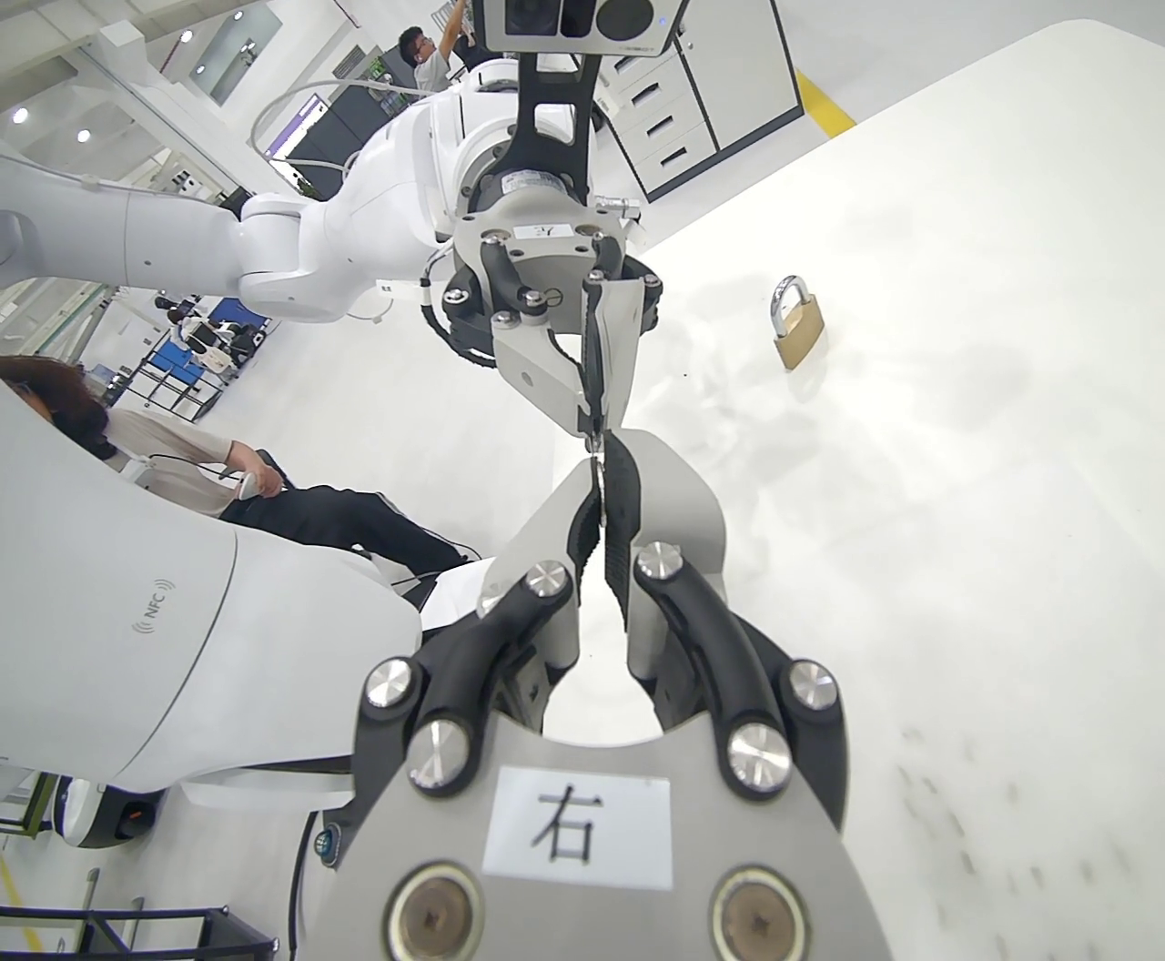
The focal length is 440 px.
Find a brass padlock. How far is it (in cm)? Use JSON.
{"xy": [797, 325], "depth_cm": 31.0}
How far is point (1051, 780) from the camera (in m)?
0.16
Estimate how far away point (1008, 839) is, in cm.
15.7
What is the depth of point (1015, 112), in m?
0.32
